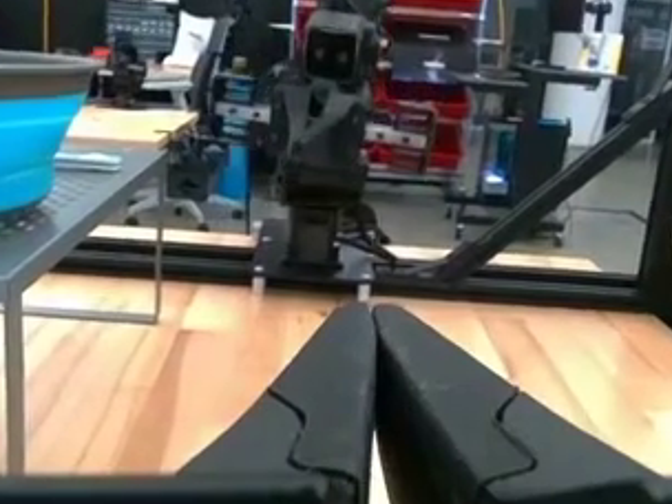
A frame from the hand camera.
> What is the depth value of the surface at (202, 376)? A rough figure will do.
55 cm.
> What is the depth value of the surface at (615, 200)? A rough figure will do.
456 cm.
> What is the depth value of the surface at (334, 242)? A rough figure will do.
74 cm.
